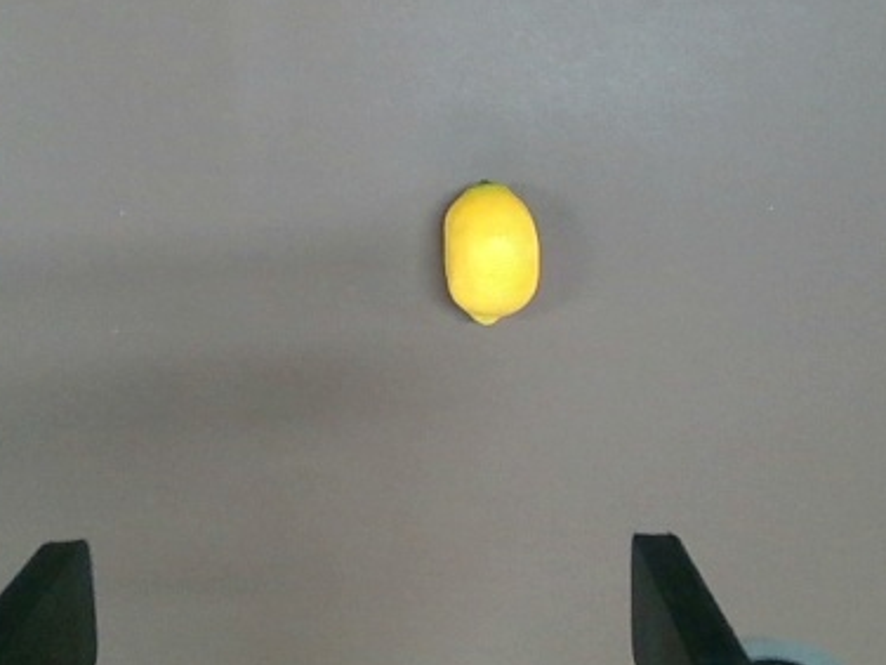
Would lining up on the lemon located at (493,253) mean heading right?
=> Yes
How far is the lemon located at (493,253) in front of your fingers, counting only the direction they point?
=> 394 mm
